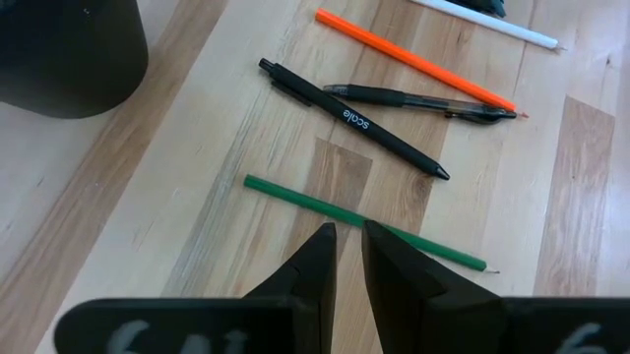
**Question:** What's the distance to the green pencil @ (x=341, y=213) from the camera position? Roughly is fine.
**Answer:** About 20 cm.

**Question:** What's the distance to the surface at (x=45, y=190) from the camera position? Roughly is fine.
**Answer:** About 18 cm.

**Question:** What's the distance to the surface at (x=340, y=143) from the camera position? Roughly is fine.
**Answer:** About 21 cm.

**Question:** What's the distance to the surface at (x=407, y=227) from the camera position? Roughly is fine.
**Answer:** About 21 cm.

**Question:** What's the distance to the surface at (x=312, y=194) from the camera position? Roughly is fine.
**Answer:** About 20 cm.

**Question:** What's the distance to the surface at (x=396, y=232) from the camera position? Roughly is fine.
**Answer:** About 20 cm.

